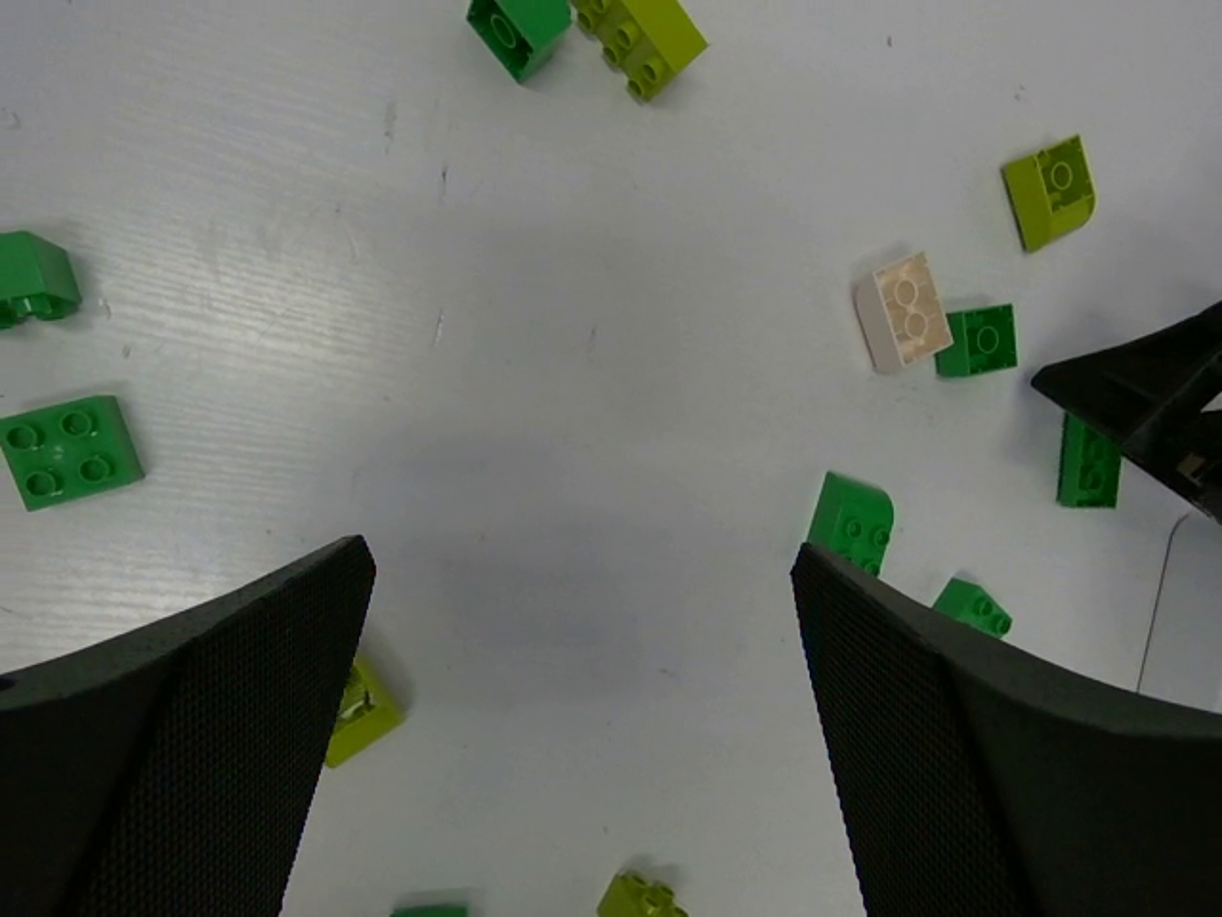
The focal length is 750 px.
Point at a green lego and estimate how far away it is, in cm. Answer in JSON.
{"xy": [1051, 186], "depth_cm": 36.4}
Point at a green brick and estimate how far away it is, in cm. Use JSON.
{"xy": [69, 449], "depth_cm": 24.7}
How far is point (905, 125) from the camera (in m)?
0.356
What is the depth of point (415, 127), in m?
0.287
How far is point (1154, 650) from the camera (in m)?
0.442
